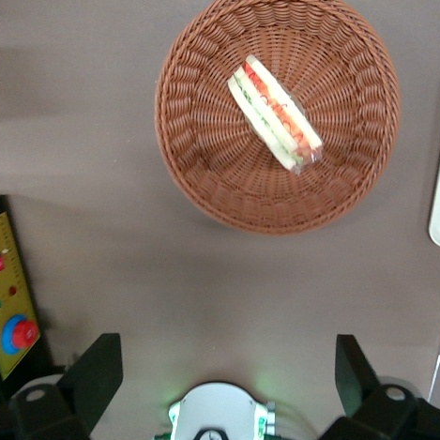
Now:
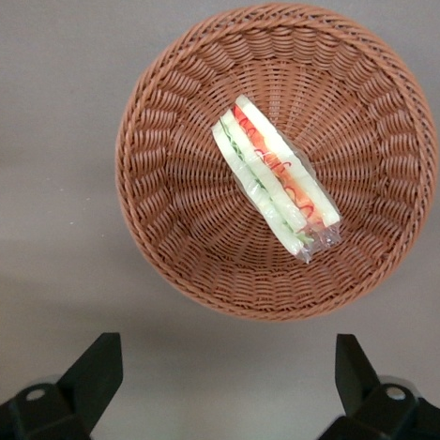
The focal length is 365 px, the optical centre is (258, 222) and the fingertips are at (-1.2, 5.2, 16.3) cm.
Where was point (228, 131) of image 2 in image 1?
[240, 83]
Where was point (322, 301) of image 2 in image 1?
[312, 219]
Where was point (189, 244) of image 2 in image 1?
[208, 176]
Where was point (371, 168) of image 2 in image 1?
[351, 114]
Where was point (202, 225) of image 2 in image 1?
[218, 161]
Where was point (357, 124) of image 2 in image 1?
[340, 78]
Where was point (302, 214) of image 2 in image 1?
[295, 140]
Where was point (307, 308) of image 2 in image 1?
[300, 224]
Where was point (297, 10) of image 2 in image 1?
out of view
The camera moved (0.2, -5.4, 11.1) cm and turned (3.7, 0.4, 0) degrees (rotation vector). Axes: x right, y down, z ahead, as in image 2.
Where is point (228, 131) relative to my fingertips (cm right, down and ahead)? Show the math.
Match in image 1: (240, 83)
Lens distortion: small
Corrected for the turn = (240, 83) rotated by (-3.7, -0.4, 0) degrees = (238, 109)
Shift in y = 109 - 131 = -22 px
Pixels from centre = 109 - 222 = -113 px
Depth = (focal length * move down - pixels from centre * move ahead) / shift = (365 * (-5.4) - (-113) * 11.1) / (-22) = (-1971 - (-1254.3)) / (-22) = -716.7 / (-22) = 32.6 cm
Right of the camera = (x - centre x) * depth / focal length = (228 - 258) * 32.6 / 365 = -2.7 cm
Down from the camera = (y - centre y) * depth / focal length = (131 - 222) * 32.6 / 365 = -8.1 cm
Offset = (right, down, depth) - fingertips = (-2.7, -8.1, 32.6) - (-1.2, 5.2, 16.3) = (-1.5, -13.3, 16.3) cm
Between the fingers? no
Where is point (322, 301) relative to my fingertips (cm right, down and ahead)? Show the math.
Match in image 1: (312, 219)
Lens distortion: small
Corrected for the turn = (312, 219) rotated by (-3.7, -0.4, 0) degrees = (309, 243)
Shift in y = 243 - 301 = -58 px
Pixels from centre = 243 - 222 = 21 px
Depth = (focal length * move down - pixels from centre * move ahead) / shift = (365 * (-5.4) - 21 * 11.1) / (-58) = (-1971 - 233.1) / (-58) = -2204.1 / (-58) = 38.0 cm
Right of the camera = (x - centre x) * depth / focal length = (322 - 258) * 38.0 / 365 = 6.7 cm
Down from the camera = (y - centre y) * depth / focal length = (301 - 222) * 38.0 / 365 = 8.2 cm
Offset = (right, down, depth) - fingertips = (6.7, 8.2, 38.0) - (-1.2, 5.2, 16.3) = (7.9, 3.0, 21.7) cm
Between the fingers? no
